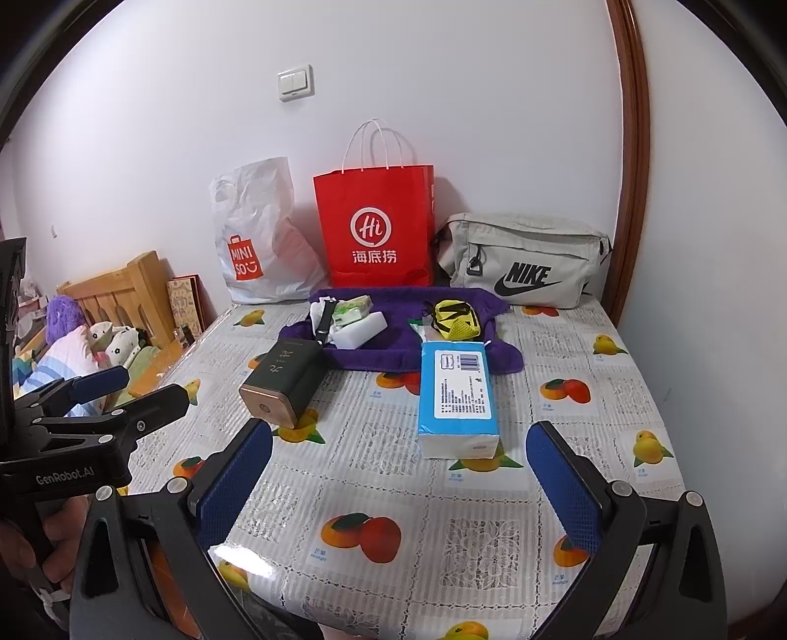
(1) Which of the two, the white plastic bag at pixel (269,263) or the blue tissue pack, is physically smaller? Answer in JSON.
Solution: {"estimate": "blue tissue pack"}
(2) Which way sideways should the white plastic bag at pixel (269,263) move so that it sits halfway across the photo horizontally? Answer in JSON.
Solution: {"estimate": "right"}
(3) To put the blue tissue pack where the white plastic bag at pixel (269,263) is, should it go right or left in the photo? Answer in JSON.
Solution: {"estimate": "left"}
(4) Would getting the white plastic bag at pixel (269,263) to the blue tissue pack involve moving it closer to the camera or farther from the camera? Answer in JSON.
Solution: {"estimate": "closer"}
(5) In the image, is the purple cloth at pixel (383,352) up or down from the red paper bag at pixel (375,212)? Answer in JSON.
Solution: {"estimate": "down"}
